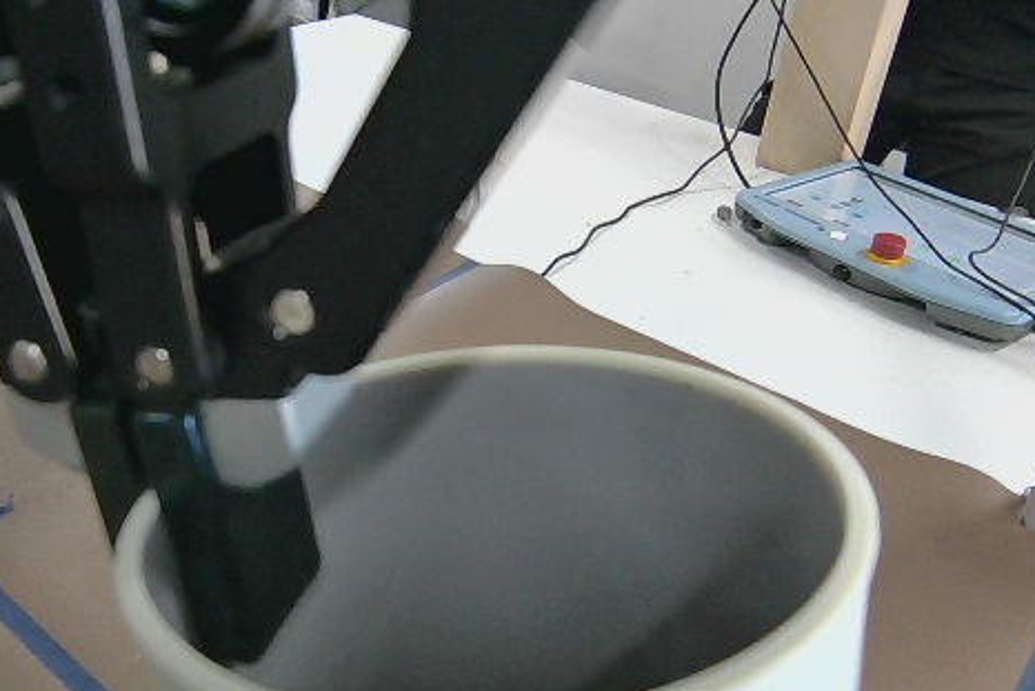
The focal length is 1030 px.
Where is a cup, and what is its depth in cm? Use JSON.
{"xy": [569, 647], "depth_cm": 16.6}
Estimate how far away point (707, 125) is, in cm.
130.1
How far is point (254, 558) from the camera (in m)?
0.130
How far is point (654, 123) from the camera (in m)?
1.301
